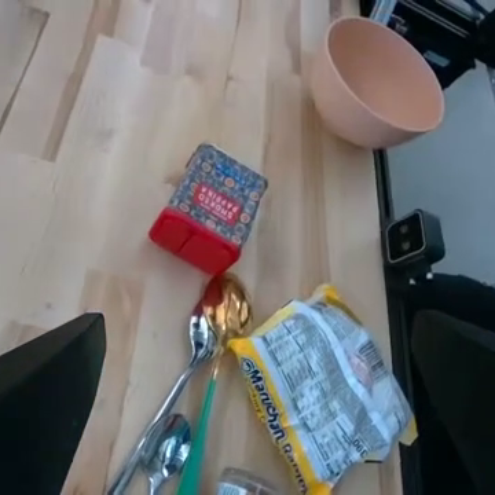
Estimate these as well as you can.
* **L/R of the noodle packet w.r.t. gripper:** right
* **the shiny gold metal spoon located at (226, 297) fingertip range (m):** 0.236
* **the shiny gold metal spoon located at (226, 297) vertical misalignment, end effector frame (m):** 0.096 down
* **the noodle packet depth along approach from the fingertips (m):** 0.156
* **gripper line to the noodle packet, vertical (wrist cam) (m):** 0.154 down
